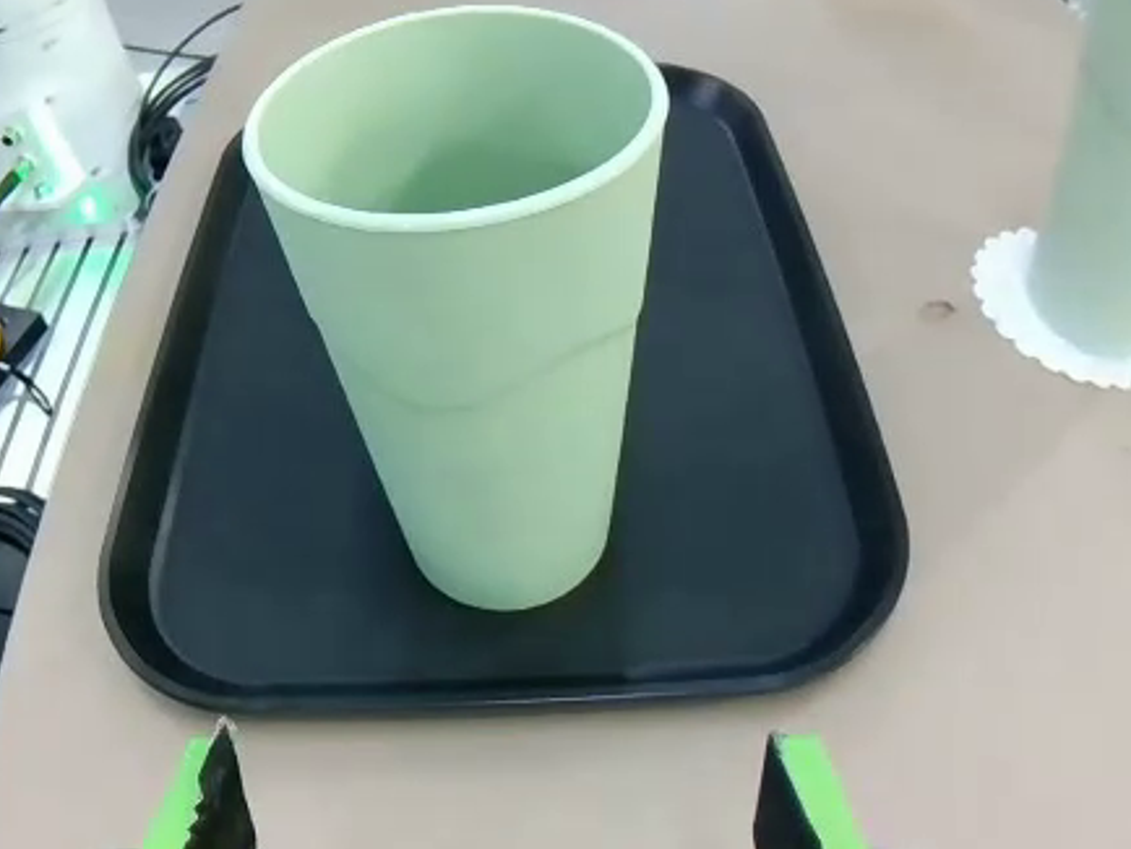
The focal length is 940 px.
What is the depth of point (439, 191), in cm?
23.5
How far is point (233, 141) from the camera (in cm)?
44.2
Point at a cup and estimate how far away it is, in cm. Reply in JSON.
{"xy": [480, 285], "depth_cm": 16.9}
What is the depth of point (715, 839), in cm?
24.4
